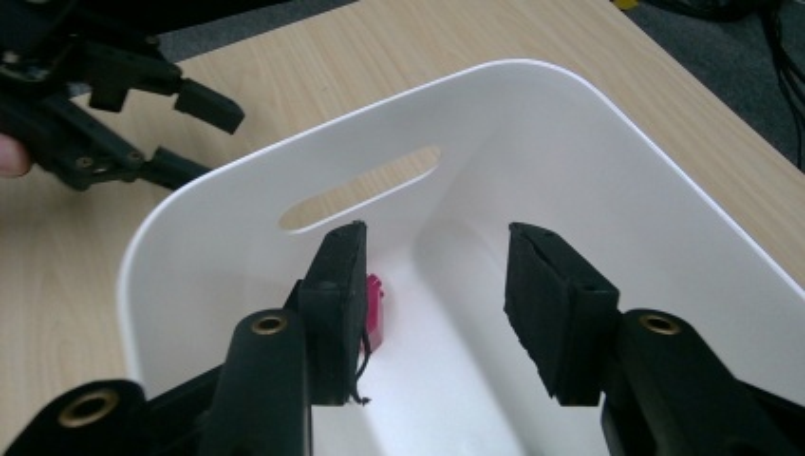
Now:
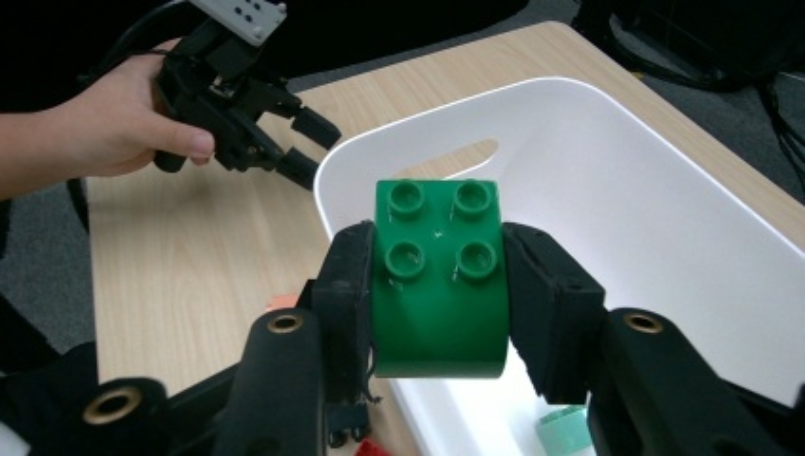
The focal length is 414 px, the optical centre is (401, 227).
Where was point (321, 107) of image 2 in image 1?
[237, 71]
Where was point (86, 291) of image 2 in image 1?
hidden
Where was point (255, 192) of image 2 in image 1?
[150, 196]
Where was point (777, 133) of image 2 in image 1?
[777, 69]
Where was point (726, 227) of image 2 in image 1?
[762, 310]
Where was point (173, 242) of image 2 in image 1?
[41, 267]
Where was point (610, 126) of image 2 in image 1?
[599, 136]
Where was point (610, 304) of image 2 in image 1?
hidden
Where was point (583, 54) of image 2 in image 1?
out of view
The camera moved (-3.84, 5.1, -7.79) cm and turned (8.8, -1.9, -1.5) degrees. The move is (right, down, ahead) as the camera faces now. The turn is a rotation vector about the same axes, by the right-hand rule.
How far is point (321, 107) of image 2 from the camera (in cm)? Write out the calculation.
In image 1: (237, 71)
Lens distortion: small
Corrected for the turn = (237, 71) rotated by (-8.8, 1.9, 1.5) degrees = (263, 138)
Parallax in x = 263 - 321 = -58 px
Pixels from centre = 263 - 401 = -138 px
Depth = (focal length × move right - pixels from centre × move ahead) / parallax = (414 × (-3.84) - (-138) × (-7.79)) / (-58) = (-1589.76 - 1075.02) / (-58) = -2664.78 / (-58) = 45.9 cm
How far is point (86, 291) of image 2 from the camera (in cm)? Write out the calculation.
In image 1: hidden, so can't triangulate
Estimated depth ≈ 100.8 cm
